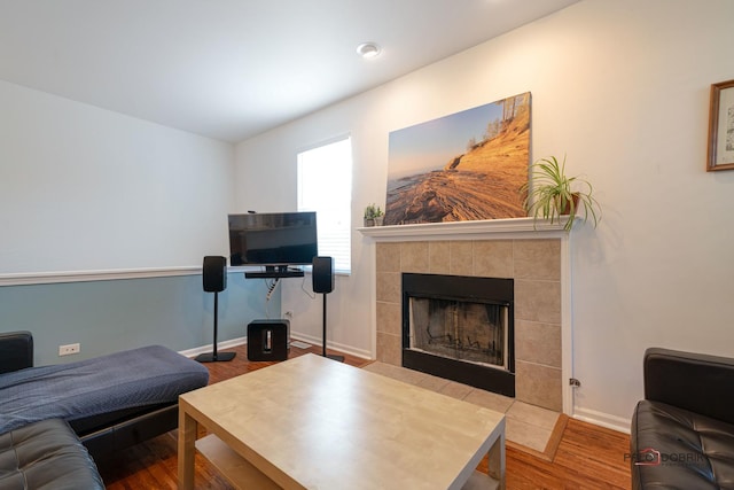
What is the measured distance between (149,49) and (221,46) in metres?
0.61

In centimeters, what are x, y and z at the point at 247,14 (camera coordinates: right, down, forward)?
(-84, -162, 222)

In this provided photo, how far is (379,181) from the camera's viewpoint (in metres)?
3.18

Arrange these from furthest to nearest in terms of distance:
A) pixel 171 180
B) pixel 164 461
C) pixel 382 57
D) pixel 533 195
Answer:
pixel 171 180 → pixel 382 57 → pixel 533 195 → pixel 164 461

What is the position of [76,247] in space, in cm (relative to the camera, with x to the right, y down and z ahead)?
(-319, 3, 346)

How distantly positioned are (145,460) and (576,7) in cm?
387

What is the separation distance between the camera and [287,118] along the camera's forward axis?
402 cm

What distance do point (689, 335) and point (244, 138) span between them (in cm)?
512

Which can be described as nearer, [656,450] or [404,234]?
[656,450]

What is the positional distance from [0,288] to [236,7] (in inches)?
105

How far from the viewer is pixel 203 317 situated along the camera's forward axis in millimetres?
3477

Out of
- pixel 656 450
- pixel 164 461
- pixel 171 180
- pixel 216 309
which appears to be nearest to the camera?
pixel 656 450

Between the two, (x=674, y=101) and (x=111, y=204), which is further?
(x=111, y=204)

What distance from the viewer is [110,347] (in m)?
2.84

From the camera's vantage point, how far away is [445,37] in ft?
8.14

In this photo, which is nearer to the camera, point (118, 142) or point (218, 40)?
point (218, 40)

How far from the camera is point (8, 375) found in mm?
1764

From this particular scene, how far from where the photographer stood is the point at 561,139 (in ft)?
7.21

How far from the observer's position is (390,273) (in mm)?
3045

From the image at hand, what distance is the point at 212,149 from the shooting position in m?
4.67

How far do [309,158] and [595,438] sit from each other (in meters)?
3.71

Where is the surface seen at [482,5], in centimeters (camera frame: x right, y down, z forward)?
(79, -163, 215)

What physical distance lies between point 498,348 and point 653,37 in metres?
2.26
